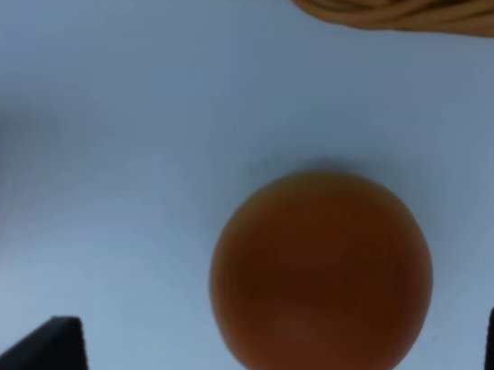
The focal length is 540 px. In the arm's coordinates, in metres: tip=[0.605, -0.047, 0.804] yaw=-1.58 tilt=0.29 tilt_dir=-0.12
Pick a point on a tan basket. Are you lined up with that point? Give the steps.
Tan basket: at (478, 7)
Going straight down, the gripper lands at: (271, 263)
Error right in the picture ≈ 0.057 m
Error up in the picture ≈ 0.081 m
Picture right, in the arm's axes = (cos(yaw), sin(yaw)) = (cos(-1.58), sin(-1.58)) = (-0.009, -1.000)
Picture up, in the arm's axes = (-sin(yaw), cos(yaw)) = (1.000, -0.009)
Move = error right × picture right + error up × picture up = 0.057 × (-0.009, -1.000) + 0.081 × (1.000, -0.009) = (0.080, -0.058) m
Goal = tip + move = (0.605, -0.047) + (0.080, -0.058) = (0.685, -0.105) m
Length of the move = √(0.080² + (-0.058)²) = 0.099 m
Lined up (within 0.02 m)? 0.099 ≥ 0.02, so no
